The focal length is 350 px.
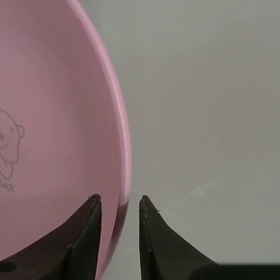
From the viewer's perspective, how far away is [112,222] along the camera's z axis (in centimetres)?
14.4

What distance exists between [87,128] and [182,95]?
0.19m

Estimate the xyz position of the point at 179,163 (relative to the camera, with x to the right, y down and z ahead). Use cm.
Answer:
(4.0, 2.4, 35.4)

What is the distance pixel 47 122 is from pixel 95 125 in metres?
0.03

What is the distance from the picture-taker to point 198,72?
12.84 inches

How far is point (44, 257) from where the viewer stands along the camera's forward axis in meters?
0.08

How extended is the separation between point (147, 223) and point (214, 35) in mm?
243

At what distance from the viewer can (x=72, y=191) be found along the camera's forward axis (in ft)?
0.56

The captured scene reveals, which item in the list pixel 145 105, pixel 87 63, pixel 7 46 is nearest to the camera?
pixel 87 63

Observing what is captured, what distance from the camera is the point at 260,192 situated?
1.014ft

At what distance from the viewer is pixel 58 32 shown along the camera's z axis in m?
0.15

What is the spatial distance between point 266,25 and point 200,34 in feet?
0.19

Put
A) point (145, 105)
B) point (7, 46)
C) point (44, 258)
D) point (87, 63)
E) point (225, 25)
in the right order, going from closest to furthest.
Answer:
point (44, 258) < point (87, 63) < point (7, 46) < point (225, 25) < point (145, 105)

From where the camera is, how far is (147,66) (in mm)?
358

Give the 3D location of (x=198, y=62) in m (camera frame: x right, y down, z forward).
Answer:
(0.053, -0.070, 0.324)

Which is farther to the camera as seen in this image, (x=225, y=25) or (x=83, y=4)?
(x=83, y=4)

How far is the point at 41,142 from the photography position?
17.7 centimetres

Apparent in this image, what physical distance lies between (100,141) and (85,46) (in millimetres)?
40

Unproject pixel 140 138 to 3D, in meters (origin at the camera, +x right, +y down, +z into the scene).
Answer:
(0.000, -0.001, 0.378)

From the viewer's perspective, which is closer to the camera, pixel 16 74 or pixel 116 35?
pixel 16 74

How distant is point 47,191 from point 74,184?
19 mm

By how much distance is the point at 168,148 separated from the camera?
36.0 centimetres

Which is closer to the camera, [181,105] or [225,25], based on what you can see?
[225,25]
